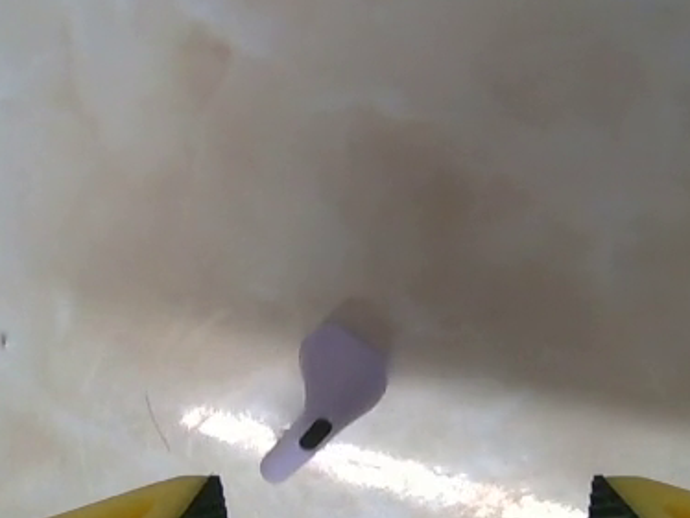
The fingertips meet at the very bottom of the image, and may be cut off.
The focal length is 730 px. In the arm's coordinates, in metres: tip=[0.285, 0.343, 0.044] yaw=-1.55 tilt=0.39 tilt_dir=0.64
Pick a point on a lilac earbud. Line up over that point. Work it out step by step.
Lilac earbud: pixel (344, 369)
Where the gripper would land: (454, 412)
Gap right in the image ≈ -0.019 m
Gap up in the image ≈ 0.006 m
Image right, in the arm's axes = (cos(yaw), sin(yaw)) = (cos(-1.55), sin(-1.55)) = (0.021, -1.000)
Image up, in the arm's axes = (-sin(yaw), cos(yaw)) = (1.000, 0.021)
Move = gap right × image right + gap up × image up = -0.019 × (0.021, -1.000) + 0.006 × (1.000, 0.021) = (0.006, 0.019) m
Goal = tip + move = (0.285, 0.343) + (0.006, 0.019) = (0.291, 0.362) m
Distance to move = √(0.006² + 0.019²) = 0.01992 m
Lined up already (within 0.02 m)? 0.01992 < 0.02, so yes
